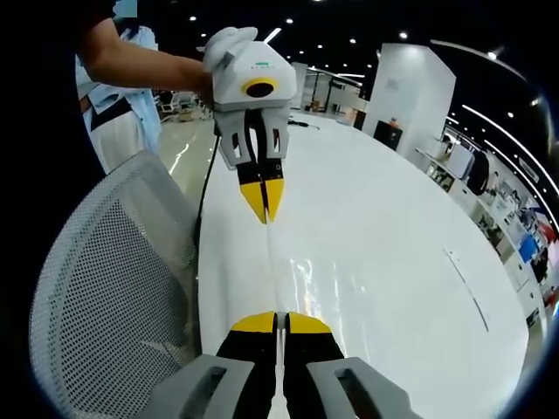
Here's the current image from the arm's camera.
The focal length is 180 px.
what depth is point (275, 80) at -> 0.119m
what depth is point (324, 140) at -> 0.878m
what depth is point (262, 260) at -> 0.276m
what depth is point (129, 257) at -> 0.150m
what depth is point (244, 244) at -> 0.294m
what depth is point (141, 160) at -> 0.194m
